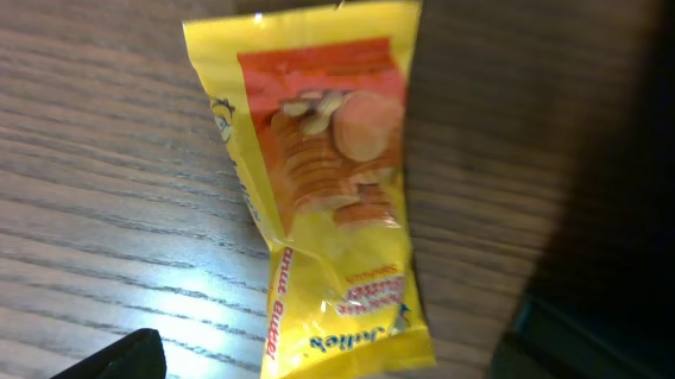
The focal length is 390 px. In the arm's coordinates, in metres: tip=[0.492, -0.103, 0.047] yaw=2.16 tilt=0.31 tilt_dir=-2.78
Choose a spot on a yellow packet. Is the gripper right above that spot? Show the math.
Yellow packet: pixel (302, 69)
Where the gripper would land: (316, 314)
Gap right in the image ≈ -0.005 m
Gap up in the image ≈ 0.070 m
Image right, in the arm's axes = (cos(yaw), sin(yaw)) = (cos(2.16), sin(2.16)) = (-0.556, 0.831)
Image up, in the arm's axes = (-sin(yaw), cos(yaw)) = (-0.831, -0.556)
Move = gap right × image right + gap up × image up = -0.005 × (-0.556, 0.831) + 0.070 × (-0.831, -0.556) = (-0.055, -0.043) m
Target = tip + move = (0.492, -0.103) + (-0.055, -0.043) = (0.437, -0.146) m
Length of the move = √((-0.055)² + (-0.043)²) = 0.070 m
Lined up (within 0.02 m)? 0.070 ≥ 0.02, so no
